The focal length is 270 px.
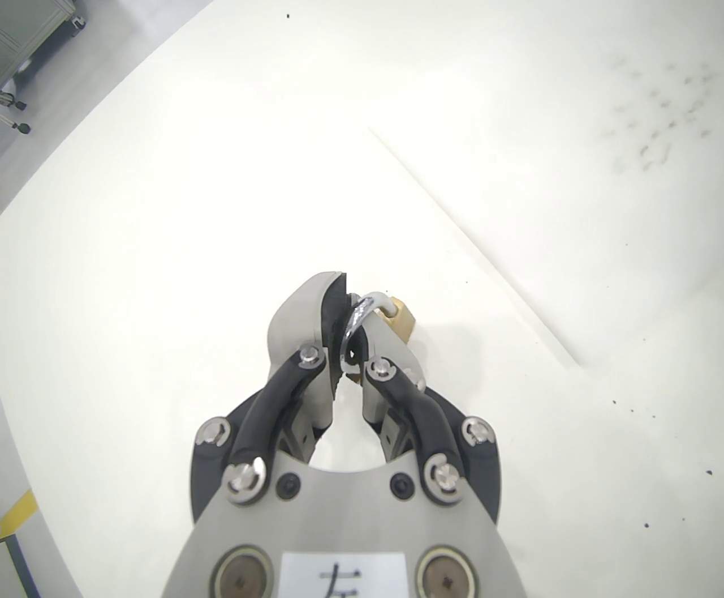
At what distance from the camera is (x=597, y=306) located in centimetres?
14.2

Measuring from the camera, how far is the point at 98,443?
7.29 inches

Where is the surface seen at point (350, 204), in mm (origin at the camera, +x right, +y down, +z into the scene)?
(-1, -62, 177)

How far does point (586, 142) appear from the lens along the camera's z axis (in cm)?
15.4

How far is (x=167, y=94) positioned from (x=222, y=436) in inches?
11.71

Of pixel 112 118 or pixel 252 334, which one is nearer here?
pixel 252 334

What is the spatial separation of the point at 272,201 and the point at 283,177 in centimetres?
1.9

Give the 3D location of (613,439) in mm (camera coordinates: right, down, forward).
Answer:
(138, 74, 132)

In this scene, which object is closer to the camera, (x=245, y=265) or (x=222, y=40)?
(x=245, y=265)

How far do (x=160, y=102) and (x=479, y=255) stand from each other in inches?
11.62

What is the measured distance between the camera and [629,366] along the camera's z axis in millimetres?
135

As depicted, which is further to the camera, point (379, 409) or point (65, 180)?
point (65, 180)

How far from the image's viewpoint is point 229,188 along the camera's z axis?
196 mm

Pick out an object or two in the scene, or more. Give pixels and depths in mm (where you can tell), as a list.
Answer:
- sheet [567, 197]: 152 mm
- silver shackle [362, 312]
- lock [404, 319]

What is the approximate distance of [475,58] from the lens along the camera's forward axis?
176 mm

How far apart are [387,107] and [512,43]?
0.099 meters

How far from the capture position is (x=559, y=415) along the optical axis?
0.138 meters

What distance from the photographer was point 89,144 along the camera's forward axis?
0.235 m
